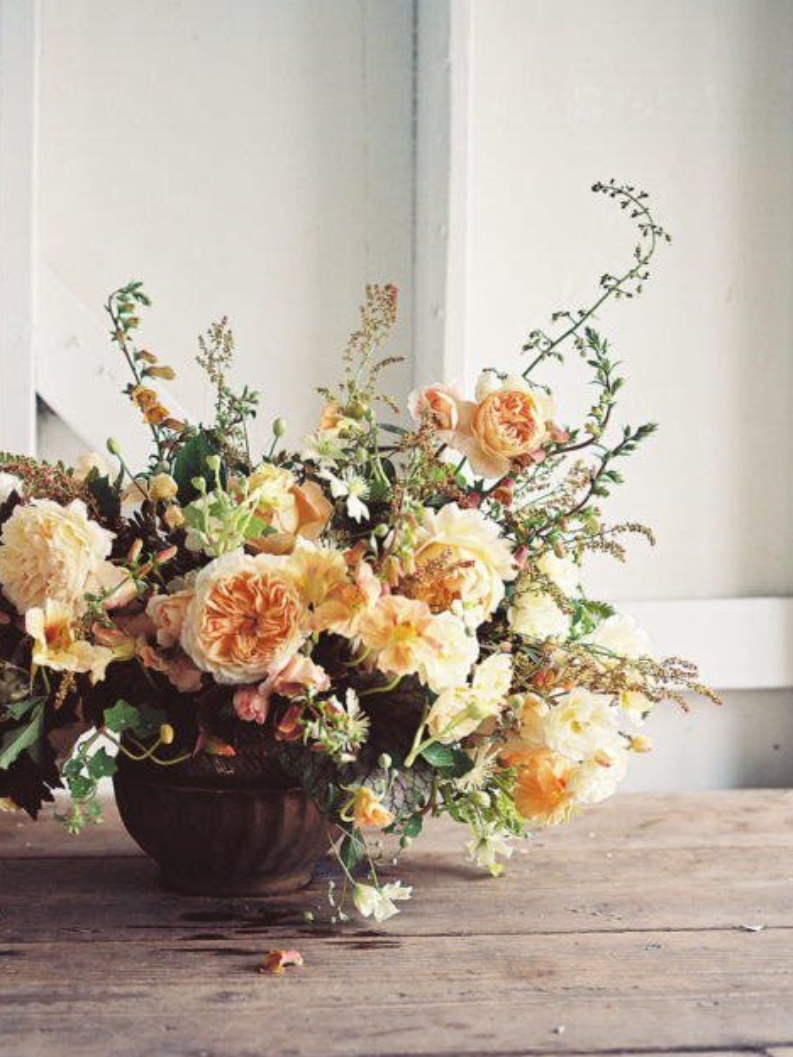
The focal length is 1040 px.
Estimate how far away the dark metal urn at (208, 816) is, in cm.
92.2
